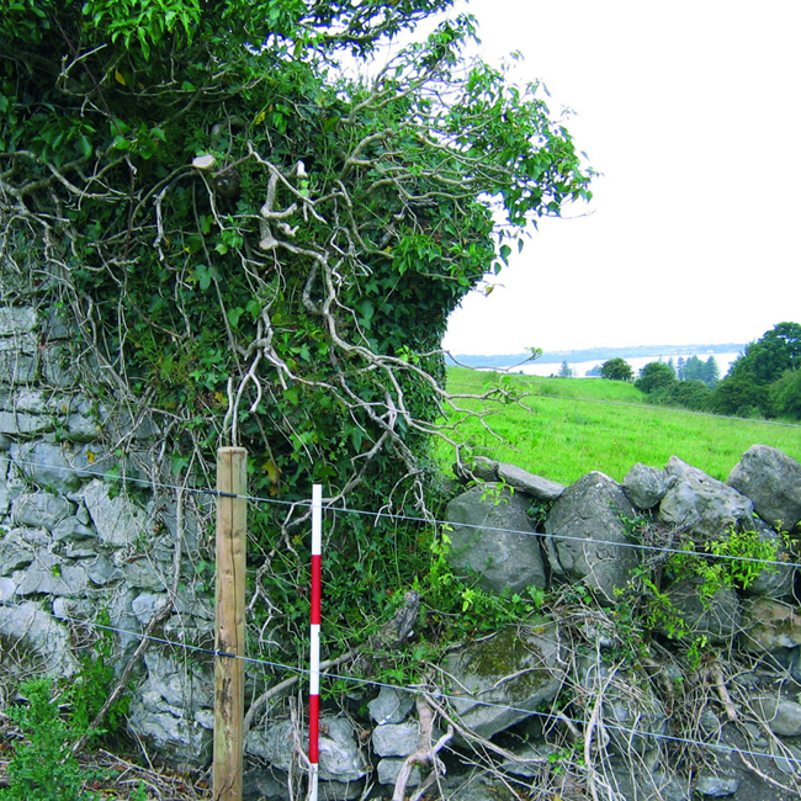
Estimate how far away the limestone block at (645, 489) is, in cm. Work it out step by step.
Edges: (664, 470), (635, 506)
True size ≈ 24.5 cm
Size in pixels = √((664 - 635)² + (506 - 470)²) = 46 px
Focal length ≈ 760 px
Depth = focal length × true size / size in pixels = 760 × 24.5 / 46 = 404.8 cm
